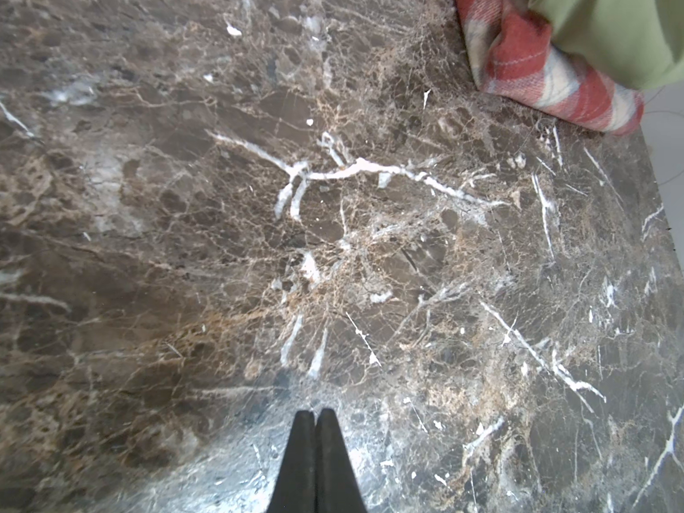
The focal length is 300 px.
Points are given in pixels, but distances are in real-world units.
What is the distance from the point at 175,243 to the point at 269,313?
0.166 feet

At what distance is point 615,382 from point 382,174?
294 millimetres

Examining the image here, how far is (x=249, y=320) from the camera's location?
0.438 feet

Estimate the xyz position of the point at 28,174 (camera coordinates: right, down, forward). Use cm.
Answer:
(-11.6, -2.8, 9.9)

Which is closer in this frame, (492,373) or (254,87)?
(254,87)

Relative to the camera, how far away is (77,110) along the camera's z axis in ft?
0.362

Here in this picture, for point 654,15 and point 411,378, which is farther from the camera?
point 654,15

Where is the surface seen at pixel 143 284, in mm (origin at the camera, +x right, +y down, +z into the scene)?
(-81, 11, 114)

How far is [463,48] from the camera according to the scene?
0.257 metres

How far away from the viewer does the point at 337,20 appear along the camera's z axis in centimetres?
19.0

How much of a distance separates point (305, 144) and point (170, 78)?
0.230 ft

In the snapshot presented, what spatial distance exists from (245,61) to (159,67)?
43 millimetres

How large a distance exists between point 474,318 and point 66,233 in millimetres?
227

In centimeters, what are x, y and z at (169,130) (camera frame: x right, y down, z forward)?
(-7.8, -5.3, 12.8)

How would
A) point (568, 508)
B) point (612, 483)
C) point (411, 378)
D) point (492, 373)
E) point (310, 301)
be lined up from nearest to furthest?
point (310, 301)
point (411, 378)
point (492, 373)
point (568, 508)
point (612, 483)

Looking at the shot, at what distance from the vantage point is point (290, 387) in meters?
0.139

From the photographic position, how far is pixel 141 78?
125 millimetres

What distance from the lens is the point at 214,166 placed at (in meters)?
0.136

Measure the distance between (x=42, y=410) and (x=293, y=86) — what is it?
174 millimetres

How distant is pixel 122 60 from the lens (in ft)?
0.399

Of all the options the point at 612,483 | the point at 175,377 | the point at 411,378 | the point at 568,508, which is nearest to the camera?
the point at 175,377

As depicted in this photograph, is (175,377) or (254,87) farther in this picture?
(254,87)

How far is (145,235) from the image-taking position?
11.7 centimetres
